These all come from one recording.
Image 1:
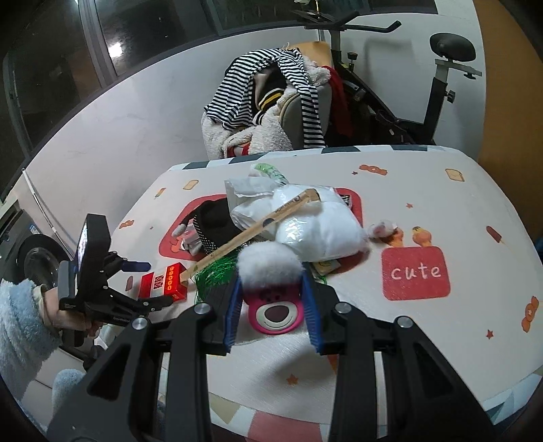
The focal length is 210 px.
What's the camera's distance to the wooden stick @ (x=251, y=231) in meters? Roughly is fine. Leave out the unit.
0.25
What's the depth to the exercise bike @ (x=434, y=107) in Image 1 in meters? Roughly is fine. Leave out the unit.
0.57
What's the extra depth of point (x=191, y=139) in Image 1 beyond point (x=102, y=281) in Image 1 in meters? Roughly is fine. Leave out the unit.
0.89
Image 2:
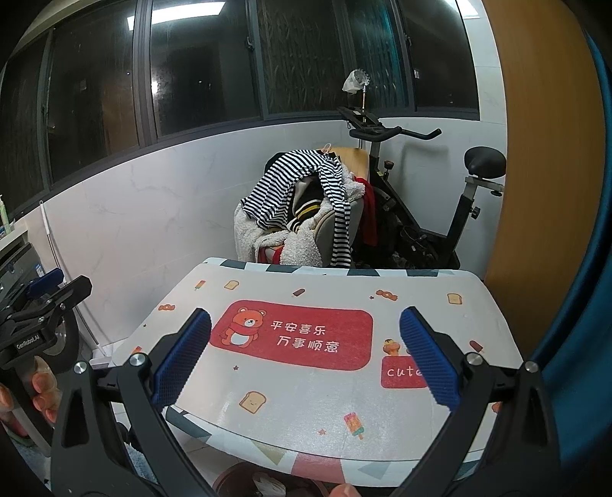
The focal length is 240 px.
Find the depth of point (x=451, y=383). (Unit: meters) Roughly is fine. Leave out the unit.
0.06
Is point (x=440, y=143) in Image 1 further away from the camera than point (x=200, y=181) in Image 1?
yes
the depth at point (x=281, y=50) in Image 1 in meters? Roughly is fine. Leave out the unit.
0.68
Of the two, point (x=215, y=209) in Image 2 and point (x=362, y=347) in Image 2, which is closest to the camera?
point (x=362, y=347) in Image 2
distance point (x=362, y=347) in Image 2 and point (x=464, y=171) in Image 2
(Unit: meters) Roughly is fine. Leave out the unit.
1.10
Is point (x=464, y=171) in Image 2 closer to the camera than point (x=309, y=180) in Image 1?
no
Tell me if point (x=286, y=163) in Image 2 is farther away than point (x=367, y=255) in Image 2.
no
